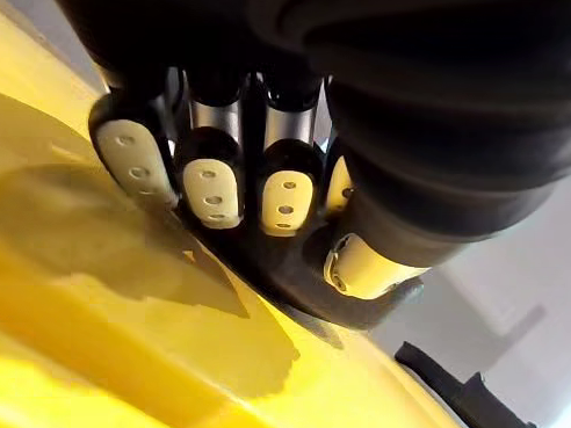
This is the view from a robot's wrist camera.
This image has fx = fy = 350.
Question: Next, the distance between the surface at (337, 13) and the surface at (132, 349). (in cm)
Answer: 5.7 cm

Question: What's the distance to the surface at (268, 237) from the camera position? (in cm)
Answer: 11.7 cm

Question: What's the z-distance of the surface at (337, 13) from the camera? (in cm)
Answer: 5.0 cm

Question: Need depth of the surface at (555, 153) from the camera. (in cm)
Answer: 5.4 cm

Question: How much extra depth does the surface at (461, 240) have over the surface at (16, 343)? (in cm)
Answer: 2.5 cm

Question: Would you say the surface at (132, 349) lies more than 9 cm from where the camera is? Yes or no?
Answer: no

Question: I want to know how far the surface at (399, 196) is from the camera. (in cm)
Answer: 6.8 cm

